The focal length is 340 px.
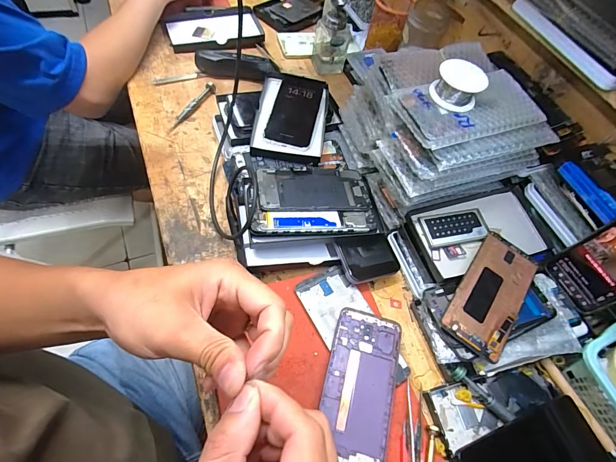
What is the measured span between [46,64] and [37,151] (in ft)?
0.93

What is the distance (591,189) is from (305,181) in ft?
1.11

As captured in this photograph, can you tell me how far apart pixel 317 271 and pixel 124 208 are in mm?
552

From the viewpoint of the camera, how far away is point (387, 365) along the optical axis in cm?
38.2

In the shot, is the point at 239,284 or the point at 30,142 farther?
the point at 30,142

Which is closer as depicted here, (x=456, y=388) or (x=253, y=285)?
(x=253, y=285)

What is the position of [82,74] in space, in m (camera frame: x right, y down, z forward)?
(-0.329, -0.228, 0.502)

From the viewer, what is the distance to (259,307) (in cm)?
21.6

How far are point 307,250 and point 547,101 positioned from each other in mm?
389

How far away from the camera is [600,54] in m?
0.37

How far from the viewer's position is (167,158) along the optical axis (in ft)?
1.66

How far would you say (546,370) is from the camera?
0.41 metres

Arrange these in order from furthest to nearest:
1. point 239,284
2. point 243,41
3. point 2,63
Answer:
point 243,41 > point 2,63 > point 239,284

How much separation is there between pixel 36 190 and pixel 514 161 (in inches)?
32.48

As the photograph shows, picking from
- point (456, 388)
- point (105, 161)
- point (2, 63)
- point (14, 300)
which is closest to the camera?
point (14, 300)

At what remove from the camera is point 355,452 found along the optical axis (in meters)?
0.34

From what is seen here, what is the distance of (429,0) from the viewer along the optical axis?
58.7 centimetres

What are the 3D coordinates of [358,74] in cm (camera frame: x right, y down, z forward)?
(9.6, -29.9, 65.7)

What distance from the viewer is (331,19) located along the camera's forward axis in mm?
587

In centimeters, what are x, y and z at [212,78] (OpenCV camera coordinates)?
(-16.9, -26.9, 60.9)

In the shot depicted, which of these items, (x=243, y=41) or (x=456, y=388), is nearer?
(x=456, y=388)

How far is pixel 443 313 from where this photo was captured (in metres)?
0.38

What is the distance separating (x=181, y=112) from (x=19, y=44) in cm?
20.3
